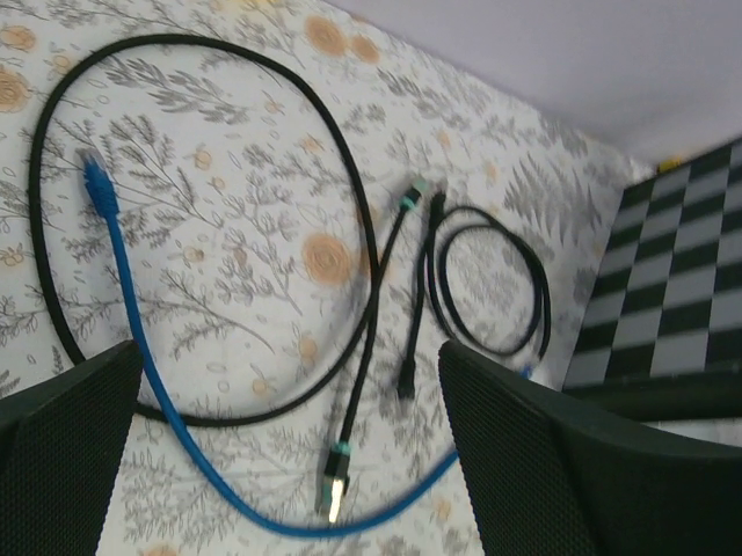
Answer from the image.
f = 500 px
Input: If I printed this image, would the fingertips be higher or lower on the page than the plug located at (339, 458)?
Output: higher
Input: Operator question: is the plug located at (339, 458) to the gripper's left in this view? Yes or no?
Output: no
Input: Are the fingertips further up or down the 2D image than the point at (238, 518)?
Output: up
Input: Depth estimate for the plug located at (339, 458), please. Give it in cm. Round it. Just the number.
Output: 29
